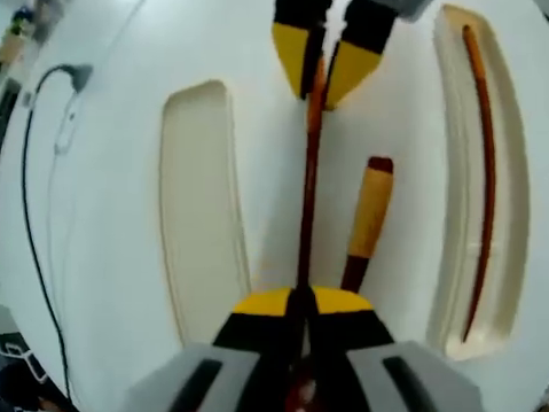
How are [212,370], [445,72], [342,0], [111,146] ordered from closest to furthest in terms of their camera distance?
[212,370] < [445,72] < [342,0] < [111,146]

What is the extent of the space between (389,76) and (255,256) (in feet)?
0.448

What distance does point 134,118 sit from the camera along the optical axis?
16.2 cm

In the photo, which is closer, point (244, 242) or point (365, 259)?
point (365, 259)

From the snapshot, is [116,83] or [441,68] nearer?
[441,68]

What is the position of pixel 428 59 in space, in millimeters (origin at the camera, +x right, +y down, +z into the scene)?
(104, -100, 117)

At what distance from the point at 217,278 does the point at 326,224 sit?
70 mm

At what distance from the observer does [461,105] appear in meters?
0.105

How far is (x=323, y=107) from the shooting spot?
0.416 ft

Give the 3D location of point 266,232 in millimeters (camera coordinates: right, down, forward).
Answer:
(-4, 14, 130)

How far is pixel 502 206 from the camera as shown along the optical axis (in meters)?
0.098

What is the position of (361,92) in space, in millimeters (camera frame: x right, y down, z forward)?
(51, -68, 125)

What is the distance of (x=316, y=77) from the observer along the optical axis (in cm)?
12.4

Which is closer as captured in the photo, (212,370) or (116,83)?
(212,370)

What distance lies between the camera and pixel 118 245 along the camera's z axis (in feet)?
0.504

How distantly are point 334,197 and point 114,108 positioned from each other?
0.204 m

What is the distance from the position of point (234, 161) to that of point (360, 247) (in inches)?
3.33

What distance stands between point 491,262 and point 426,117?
0.100 meters

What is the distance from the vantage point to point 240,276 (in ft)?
0.429

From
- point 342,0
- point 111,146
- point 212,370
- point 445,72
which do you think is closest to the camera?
point 212,370

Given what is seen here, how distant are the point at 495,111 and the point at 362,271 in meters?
0.143

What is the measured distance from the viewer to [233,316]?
0.082 meters

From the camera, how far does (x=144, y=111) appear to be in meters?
0.160
